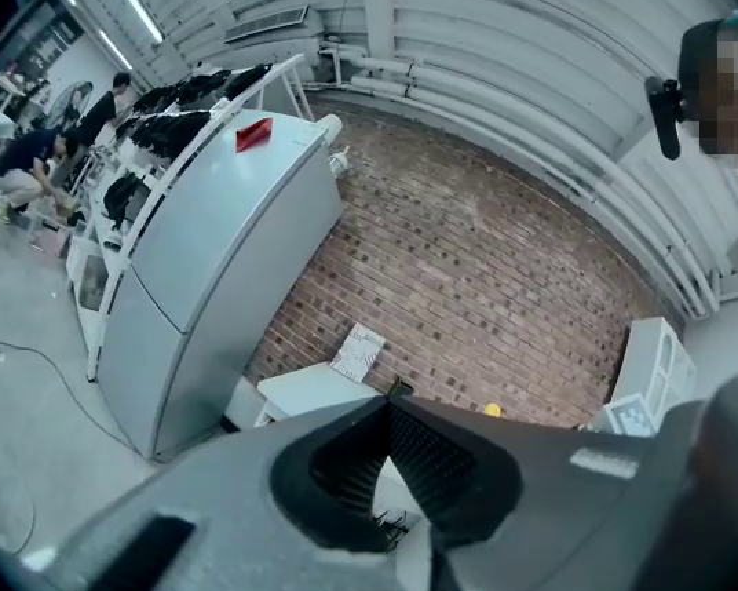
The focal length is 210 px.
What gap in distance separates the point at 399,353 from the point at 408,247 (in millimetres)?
593

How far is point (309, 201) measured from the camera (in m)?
0.825

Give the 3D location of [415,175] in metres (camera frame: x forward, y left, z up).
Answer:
(1.251, -0.302, 0.801)

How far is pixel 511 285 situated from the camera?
105.7 cm

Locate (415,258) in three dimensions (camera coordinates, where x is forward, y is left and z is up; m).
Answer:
(1.142, -0.259, 0.211)

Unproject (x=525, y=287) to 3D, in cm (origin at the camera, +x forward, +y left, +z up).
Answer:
(104.7, -92.2, 4.8)

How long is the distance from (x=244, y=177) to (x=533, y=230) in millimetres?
1590

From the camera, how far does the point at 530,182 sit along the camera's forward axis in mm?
1171

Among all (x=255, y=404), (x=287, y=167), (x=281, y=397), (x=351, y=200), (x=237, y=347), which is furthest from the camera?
(x=351, y=200)

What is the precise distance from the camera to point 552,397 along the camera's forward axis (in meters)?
0.910

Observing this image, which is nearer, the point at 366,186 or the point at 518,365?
the point at 518,365

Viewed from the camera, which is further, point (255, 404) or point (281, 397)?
point (255, 404)

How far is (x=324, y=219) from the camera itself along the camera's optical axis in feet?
3.360

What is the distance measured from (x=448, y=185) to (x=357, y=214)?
632 mm

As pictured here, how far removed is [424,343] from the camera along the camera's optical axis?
1.052 m

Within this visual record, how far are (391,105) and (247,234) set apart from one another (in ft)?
5.470

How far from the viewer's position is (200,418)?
2.650 ft

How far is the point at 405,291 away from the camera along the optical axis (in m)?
1.113

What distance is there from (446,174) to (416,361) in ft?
3.996

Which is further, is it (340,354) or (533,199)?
(533,199)

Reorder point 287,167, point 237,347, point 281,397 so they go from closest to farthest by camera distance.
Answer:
point 281,397 → point 287,167 → point 237,347

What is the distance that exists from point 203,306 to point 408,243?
102.2cm

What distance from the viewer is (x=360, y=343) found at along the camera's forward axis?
1.028 meters
